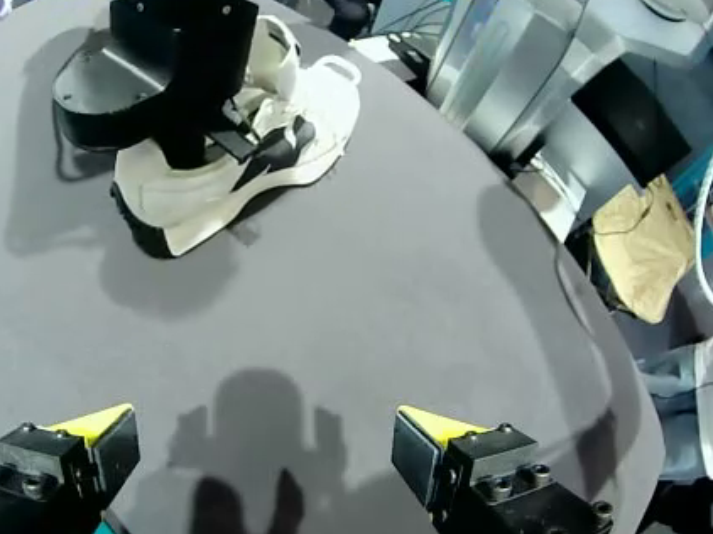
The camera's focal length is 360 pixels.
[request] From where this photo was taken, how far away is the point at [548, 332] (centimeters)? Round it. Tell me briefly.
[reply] The distance between the lens and the point at [548, 332] is 39 centimetres.
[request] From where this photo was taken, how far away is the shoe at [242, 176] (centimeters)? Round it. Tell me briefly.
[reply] The distance between the lens and the shoe at [242, 176] is 28 centimetres.
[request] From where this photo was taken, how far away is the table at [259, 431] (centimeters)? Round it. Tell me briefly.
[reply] The distance between the lens and the table at [259, 431] is 25 centimetres.
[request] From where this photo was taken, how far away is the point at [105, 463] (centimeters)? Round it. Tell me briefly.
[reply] The distance between the lens and the point at [105, 463] is 7 centimetres.
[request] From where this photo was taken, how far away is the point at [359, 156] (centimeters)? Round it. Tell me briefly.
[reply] The distance between the lens and the point at [359, 156] is 41 centimetres.
